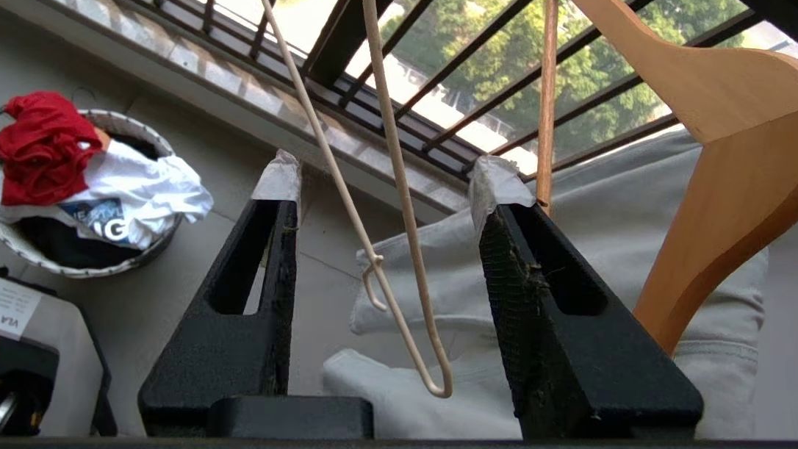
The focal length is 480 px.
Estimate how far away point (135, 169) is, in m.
1.015
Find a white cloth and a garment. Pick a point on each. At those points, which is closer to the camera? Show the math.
White cloth: pixel (149, 187), depth ≈ 100.4 cm
Garment: pixel (42, 143), depth ≈ 90.7 cm
Comparison: 90.7 < 100.4
Closer to the camera: garment
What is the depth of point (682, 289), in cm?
20.1
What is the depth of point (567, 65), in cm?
87.6
